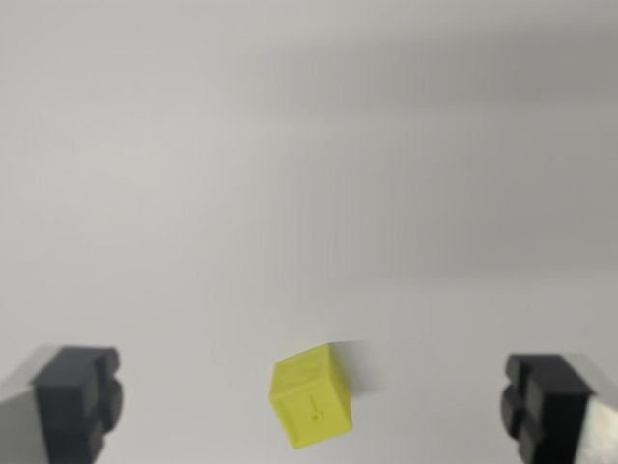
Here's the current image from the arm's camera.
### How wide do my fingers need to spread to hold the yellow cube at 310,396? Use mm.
65mm

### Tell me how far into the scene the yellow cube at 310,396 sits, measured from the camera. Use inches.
15.9in

